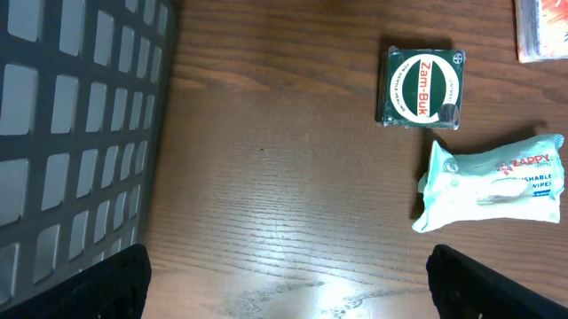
Q1. Compute the depth of the packet seen at (501, 182) in camera coordinates. Give it in centimetres. Just the number.
A1. 23

Q2. Can I get the width of the green Zam-Buk tin (centimetres)? Just the number.
A2. 7

Q3. What depth does the camera see the green Zam-Buk tin at (centimetres)? Just the number.
A3. 23

